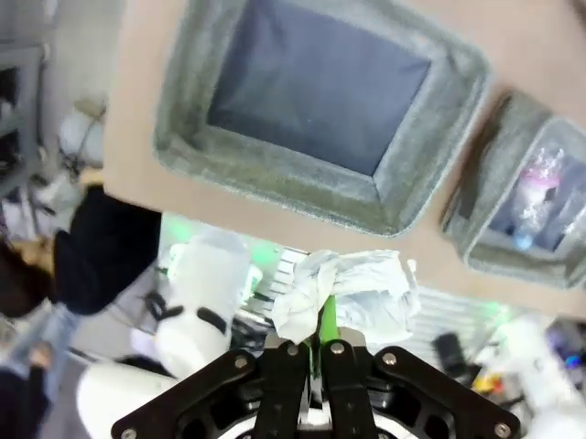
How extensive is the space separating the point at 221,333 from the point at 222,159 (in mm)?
258

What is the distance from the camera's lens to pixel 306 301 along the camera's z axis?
0.13m

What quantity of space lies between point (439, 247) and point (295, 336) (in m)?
0.39

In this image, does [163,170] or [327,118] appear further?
[163,170]

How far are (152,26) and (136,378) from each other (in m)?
0.41

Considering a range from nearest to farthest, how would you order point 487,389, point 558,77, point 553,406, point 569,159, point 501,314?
point 558,77, point 569,159, point 553,406, point 501,314, point 487,389

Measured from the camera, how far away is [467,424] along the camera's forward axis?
0.229 ft

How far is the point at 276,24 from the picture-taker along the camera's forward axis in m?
0.30

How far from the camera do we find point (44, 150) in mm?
1264

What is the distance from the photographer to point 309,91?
340 mm

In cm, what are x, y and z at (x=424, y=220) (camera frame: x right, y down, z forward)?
(17.2, -0.5, 42.6)

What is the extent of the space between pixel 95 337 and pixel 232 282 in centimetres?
225.8

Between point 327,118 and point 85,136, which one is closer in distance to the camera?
point 327,118

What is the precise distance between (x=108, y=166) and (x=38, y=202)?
150.5 cm

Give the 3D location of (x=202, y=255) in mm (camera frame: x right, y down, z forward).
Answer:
(-168, 56, 578)

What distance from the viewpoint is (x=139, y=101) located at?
0.35 m

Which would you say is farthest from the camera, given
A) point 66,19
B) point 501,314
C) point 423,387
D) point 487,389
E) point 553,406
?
point 66,19

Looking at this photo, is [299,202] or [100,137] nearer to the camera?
[299,202]

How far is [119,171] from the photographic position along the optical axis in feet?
1.32

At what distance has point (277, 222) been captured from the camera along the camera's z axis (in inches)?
17.20

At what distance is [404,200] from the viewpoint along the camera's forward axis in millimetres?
365

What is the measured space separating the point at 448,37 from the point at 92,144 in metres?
1.26

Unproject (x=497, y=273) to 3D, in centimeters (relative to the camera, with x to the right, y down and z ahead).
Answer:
(26.3, 6.4, 37.7)
